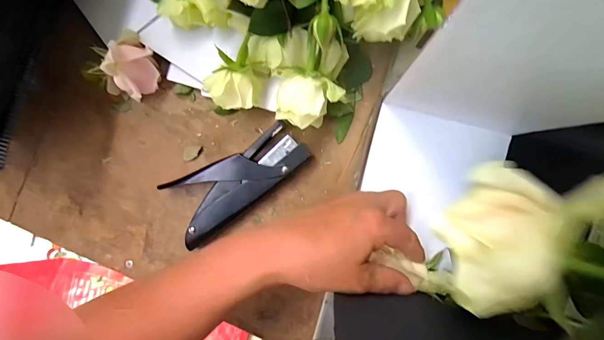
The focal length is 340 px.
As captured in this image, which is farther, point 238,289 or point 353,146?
point 353,146

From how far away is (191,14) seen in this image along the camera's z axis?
0.311 m

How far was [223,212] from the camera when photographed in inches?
13.10

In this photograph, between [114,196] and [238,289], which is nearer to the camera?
[238,289]

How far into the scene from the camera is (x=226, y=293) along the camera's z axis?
0.714 ft

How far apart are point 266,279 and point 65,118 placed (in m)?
0.303

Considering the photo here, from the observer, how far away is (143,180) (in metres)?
0.359

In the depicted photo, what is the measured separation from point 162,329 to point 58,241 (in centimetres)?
24.8

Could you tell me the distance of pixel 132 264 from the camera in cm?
36.4

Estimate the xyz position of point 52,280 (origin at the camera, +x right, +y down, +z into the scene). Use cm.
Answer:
(-83.7, 37.1, 114.5)

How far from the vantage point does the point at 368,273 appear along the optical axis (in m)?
0.236

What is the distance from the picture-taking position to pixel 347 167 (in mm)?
344

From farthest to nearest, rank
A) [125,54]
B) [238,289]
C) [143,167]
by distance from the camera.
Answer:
[143,167] → [125,54] → [238,289]

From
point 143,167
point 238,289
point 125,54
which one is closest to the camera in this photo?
point 238,289

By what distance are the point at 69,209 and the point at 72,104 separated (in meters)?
0.112

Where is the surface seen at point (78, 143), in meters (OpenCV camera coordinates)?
(-0.240, -0.029, 0.366)

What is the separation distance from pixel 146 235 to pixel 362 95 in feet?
0.887

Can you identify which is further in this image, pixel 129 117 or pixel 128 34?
pixel 129 117

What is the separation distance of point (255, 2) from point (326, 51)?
0.255 ft

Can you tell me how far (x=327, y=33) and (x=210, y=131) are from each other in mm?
162

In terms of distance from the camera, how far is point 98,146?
36.5 centimetres

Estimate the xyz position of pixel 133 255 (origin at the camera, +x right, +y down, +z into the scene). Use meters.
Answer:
(-0.181, 0.092, 0.366)

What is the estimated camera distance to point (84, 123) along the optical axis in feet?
1.197
